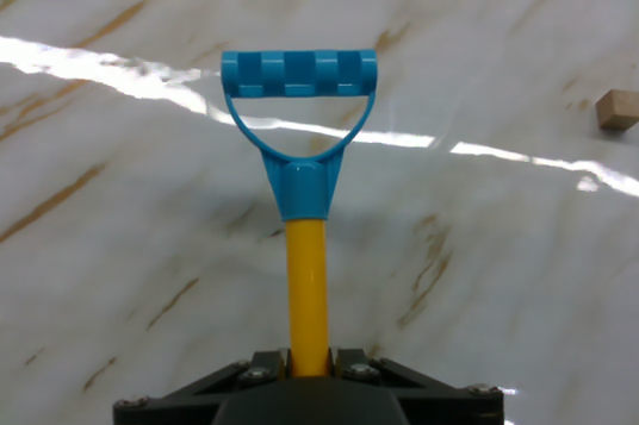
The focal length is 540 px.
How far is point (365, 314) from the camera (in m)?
0.309
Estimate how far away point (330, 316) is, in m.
0.307
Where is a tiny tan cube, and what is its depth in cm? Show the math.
Pixel: (620, 111)
Endpoints: (619, 91), (619, 130)
Size in pixels = 130 - 91 = 39 px
Physical size: about 2.6 cm
Depth = focal length * physical size / size in pixels = 540 * 2.6 / 39 = 36.0 cm
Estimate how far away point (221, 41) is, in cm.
36.2
